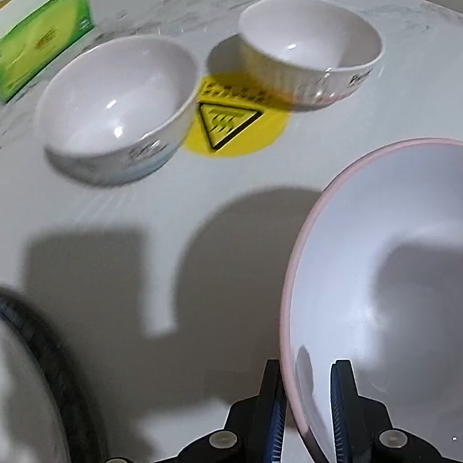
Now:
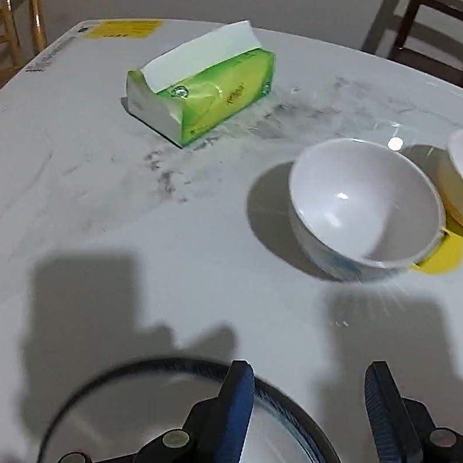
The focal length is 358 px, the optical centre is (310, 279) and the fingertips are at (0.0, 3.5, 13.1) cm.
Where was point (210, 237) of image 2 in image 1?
[11, 176]
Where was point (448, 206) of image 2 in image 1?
[255, 81]
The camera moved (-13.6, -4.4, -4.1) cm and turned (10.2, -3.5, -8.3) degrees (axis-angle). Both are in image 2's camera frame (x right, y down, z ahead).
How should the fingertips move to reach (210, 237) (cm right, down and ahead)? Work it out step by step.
In image 1: (11, 176)
Lens distortion: too large to triangulate
Estimated depth ≈ 27.2 cm
Right of the camera ≈ -7.8 cm
Down from the camera ≈ -3.3 cm
Offset = (right, down, depth) - fingertips = (-7.8, -3.3, 27.2) - (0.0, 3.5, 13.1) = (-7.8, -6.8, 14.1) cm
If I closed now, would that point be between the fingertips? no
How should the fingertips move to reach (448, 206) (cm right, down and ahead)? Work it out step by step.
In image 1: (255, 81)
Lens distortion: too large to triangulate
Estimated depth ≈ 30.8 cm
Right of the camera ≈ 12.8 cm
Down from the camera ≈ -6.7 cm
Offset = (right, down, depth) - fingertips = (12.8, -6.7, 30.8) - (0.0, 3.5, 13.1) = (12.8, -10.2, 17.7) cm
If I closed now, would that point be between the fingertips? no
